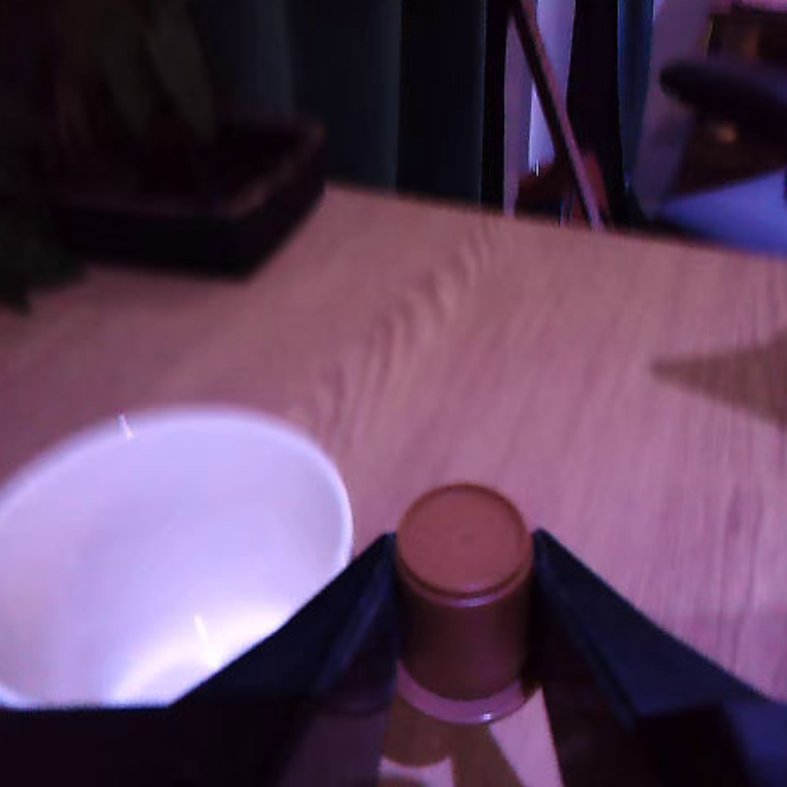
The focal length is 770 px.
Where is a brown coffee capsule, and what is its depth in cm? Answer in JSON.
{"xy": [464, 545], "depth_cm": 10.8}
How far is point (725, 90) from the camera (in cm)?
68.9
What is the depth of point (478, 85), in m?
0.830
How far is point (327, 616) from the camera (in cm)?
10.0
